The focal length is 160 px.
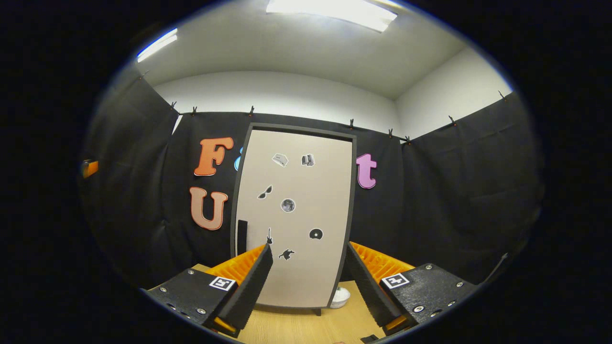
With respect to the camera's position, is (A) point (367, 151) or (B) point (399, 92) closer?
(A) point (367, 151)

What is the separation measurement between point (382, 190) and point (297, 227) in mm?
799

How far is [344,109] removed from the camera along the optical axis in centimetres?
176.9

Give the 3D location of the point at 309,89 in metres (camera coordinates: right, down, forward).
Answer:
(0.024, -1.352, 1.796)

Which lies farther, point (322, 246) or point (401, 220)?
point (401, 220)

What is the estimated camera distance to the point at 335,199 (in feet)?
1.505

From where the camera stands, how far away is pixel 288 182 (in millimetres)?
456

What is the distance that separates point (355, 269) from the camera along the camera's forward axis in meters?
0.107

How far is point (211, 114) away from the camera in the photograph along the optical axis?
1.026m

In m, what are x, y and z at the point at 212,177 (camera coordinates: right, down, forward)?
(-0.669, 0.019, 0.919)

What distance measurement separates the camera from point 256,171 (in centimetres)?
45.2

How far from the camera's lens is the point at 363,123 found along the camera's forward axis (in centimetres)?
173.9

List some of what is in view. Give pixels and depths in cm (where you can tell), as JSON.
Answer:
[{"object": "dark handle", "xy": [242, 238], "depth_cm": 39.9}, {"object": "table", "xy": [296, 327]}, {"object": "cabinet", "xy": [294, 219], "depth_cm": 43.5}]

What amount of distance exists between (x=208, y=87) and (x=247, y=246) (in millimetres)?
2568

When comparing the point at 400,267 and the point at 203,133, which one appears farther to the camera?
the point at 203,133

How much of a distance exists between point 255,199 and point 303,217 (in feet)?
0.520

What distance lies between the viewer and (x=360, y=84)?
1822 mm

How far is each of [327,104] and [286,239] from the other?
186.3 centimetres
